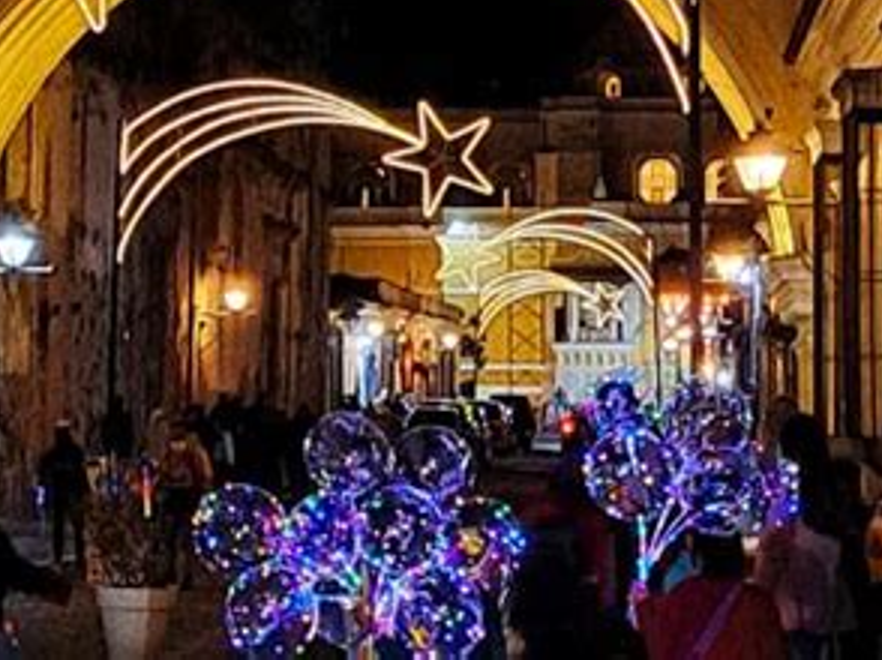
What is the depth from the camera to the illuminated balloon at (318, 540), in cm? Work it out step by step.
Edges: (324, 491), (324, 580)
Actual size across the view ~ 31.6 cm
Apparent size = 580 - 491 = 89 px
Focal length ~ 3810 px
Depth = focal length * actual size / apparent size = 3810 * 31.6 / 89 = 1352.8 cm
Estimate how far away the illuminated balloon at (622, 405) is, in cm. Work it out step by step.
Edges: (613, 377), (613, 431)
Actual size across the view ~ 31.9 cm
Apparent size = 431 - 377 = 54 px
Depth = focal length * actual size / apparent size = 3810 * 31.9 / 54 = 2250.7 cm
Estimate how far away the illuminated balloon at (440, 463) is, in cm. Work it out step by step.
Edges: (396, 462), (475, 462)
Actual size across the view ~ 33.4 cm
Apparent size = 475 - 396 = 79 px
Depth = focal length * actual size / apparent size = 3810 * 33.4 / 79 = 1610.8 cm
